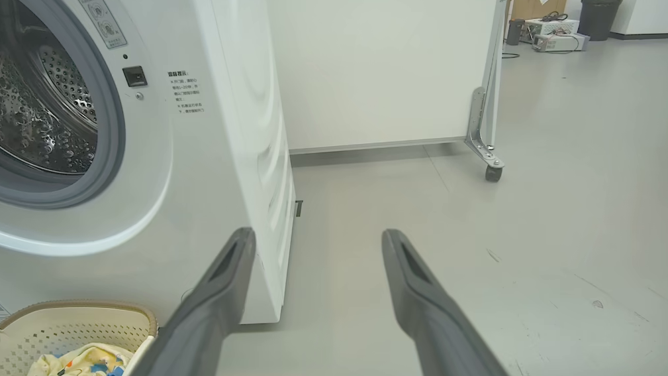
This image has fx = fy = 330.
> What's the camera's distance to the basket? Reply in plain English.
It's roughly 48.1 centimeters from the lens.
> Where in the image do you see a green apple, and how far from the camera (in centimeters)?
I'd need a view that shows the green apple, and this one doesn't.
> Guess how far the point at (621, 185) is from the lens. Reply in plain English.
About 97.8 centimeters.
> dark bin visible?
yes
